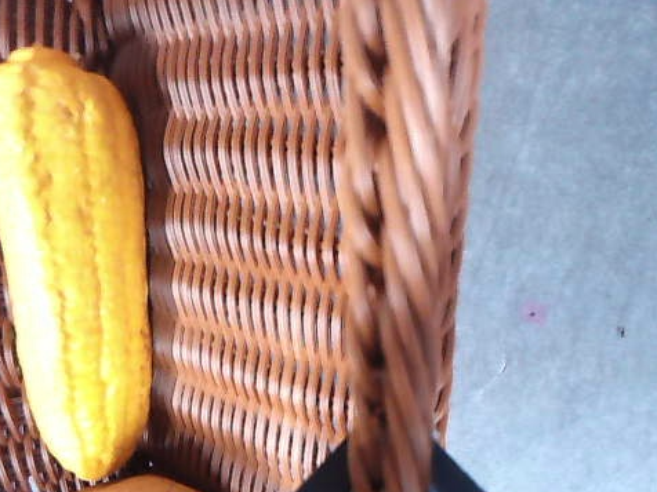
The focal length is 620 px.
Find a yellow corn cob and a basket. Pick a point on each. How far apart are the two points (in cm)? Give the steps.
Yellow corn cob: pixel (51, 128), depth ≈ 17.9 cm
Basket: pixel (307, 121), depth ≈ 16.7 cm
Difference in the image plane ≈ 7.5 cm
Depth difference = 17.9 - 16.7 = 1.2 cm
Total distance = √(difference in the image plane² + depth difference²) = √(7.5² + 1.2²) = 7.6 cm
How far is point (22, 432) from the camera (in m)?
0.226
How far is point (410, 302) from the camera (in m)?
0.095
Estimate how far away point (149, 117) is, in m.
0.205
